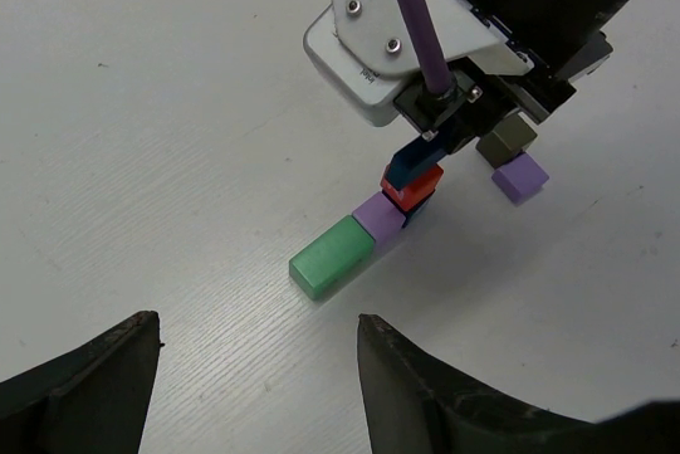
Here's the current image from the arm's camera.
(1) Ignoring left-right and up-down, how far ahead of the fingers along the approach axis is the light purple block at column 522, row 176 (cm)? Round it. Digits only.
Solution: 22
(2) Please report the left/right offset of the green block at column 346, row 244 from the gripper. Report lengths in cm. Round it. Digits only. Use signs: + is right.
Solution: 6
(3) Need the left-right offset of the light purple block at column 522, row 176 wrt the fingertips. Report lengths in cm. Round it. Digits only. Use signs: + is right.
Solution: 20
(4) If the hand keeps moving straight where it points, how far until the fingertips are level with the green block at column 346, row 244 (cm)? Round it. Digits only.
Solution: 16
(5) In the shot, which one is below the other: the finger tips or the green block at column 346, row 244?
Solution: the finger tips
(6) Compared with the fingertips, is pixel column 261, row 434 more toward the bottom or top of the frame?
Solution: bottom
